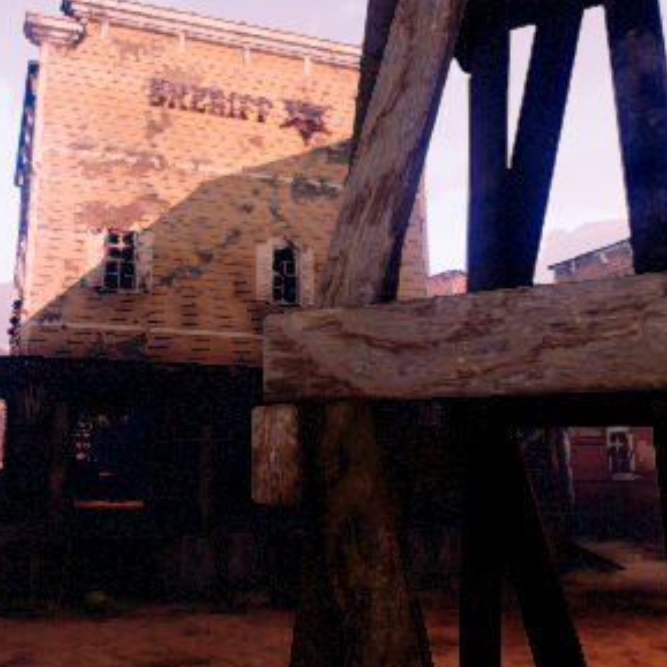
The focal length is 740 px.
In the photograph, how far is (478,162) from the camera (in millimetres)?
2550

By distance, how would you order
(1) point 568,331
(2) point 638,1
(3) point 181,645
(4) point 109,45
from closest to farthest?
(1) point 568,331, (2) point 638,1, (3) point 181,645, (4) point 109,45

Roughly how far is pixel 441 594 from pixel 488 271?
37.3ft

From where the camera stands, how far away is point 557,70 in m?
2.57

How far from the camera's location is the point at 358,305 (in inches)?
57.3

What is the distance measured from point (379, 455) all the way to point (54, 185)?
15996 millimetres

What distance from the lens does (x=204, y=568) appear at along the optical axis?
39.5 ft

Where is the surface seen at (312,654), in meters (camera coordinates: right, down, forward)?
(-0.05, 0.59, 1.41)

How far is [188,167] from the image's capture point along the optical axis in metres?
17.1

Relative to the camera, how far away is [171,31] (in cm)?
1739

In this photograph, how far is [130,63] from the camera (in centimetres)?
1691

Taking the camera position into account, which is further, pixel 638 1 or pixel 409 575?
pixel 638 1

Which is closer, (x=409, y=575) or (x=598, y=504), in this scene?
(x=409, y=575)

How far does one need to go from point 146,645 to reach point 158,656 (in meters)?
0.48

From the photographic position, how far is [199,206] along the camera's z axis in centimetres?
1714

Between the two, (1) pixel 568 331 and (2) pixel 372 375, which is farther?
(2) pixel 372 375

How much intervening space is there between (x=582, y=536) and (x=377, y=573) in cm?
2321

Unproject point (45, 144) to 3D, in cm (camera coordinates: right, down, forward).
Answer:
(-652, -428, 1568)

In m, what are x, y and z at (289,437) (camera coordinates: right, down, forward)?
(-0.09, 0.19, 1.40)

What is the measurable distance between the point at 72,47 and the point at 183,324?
7031 millimetres

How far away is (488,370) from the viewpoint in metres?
1.33

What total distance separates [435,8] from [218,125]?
17.0 meters

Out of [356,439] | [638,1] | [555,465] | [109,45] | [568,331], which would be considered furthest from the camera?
[109,45]
